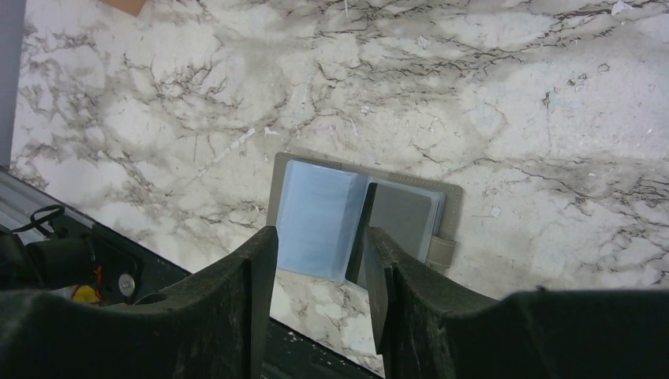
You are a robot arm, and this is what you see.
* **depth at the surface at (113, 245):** 43cm
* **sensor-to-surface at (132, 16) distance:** 41cm
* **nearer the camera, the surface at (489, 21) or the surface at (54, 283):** the surface at (489, 21)
